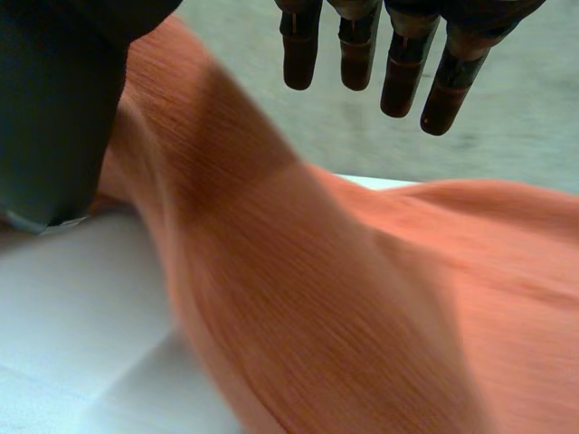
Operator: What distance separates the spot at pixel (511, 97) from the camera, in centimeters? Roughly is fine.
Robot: 52cm
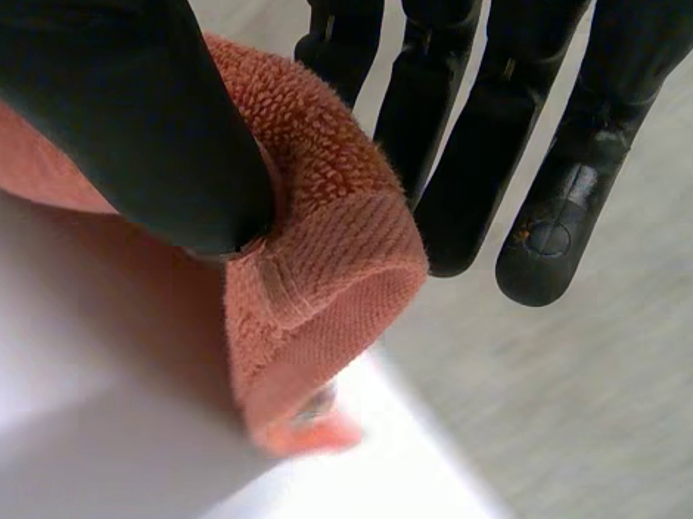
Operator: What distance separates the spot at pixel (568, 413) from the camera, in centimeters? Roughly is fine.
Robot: 51cm
